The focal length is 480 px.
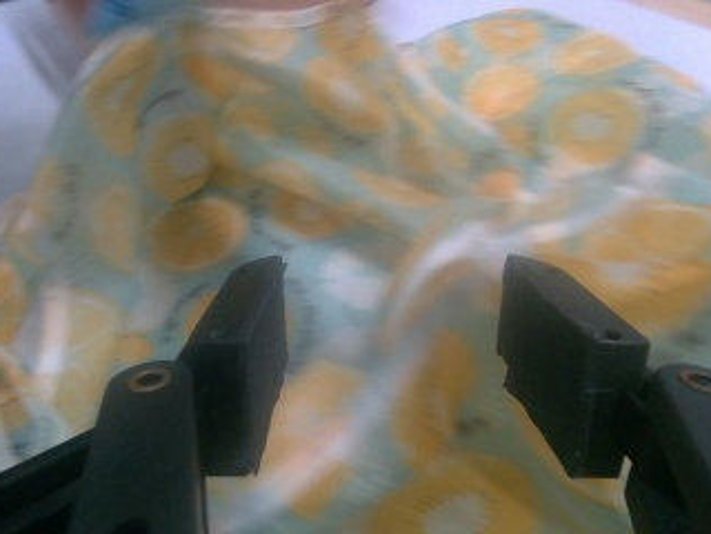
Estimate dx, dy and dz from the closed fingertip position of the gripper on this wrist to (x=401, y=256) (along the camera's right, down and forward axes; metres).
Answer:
(0.013, -0.011, 0.105)

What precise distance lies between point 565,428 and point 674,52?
37.3cm

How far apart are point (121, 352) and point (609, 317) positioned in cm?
18.7

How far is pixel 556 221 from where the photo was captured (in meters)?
0.17

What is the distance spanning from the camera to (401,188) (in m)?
0.23

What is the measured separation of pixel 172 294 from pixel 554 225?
16.6 cm

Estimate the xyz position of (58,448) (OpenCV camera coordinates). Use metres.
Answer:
(-0.038, 0.023, 0.062)

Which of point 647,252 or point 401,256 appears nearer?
point 647,252

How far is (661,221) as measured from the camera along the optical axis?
159mm

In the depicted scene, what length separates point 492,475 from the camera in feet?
0.47

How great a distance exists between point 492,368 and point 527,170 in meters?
0.16

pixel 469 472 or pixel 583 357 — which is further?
pixel 469 472

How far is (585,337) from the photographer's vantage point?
7.3cm

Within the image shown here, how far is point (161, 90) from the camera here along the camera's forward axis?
0.689 ft

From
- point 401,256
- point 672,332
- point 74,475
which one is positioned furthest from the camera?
point 401,256

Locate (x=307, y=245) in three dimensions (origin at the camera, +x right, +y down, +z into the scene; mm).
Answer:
(-23, -10, 238)

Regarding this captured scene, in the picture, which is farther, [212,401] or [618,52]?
[618,52]

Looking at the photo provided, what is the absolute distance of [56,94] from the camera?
0.34m

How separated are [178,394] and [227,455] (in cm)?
1.8

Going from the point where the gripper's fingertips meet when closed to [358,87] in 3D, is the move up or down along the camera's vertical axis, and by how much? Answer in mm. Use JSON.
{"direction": "up", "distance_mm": 92}

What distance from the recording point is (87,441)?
0.06 metres

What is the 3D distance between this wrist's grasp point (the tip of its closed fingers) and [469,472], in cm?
7.1

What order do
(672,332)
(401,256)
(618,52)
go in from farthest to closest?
(618,52) → (401,256) → (672,332)

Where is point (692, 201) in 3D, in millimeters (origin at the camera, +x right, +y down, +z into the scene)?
(110, -22, 158)

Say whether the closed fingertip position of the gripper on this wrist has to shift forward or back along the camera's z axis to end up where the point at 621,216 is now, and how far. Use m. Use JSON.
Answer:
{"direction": "forward", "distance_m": 0.054}

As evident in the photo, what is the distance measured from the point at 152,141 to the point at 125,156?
0.099 ft

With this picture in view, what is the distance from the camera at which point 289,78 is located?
22.5 centimetres
